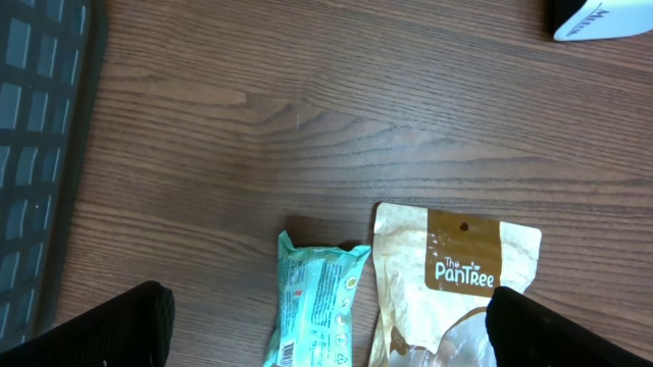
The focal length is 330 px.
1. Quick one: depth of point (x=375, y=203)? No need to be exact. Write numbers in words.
Thirty centimetres
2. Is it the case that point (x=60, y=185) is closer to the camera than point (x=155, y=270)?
Yes
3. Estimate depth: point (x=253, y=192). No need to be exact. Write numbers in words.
Twenty-nine centimetres
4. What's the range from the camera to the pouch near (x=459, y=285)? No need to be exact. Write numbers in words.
Twenty-seven centimetres
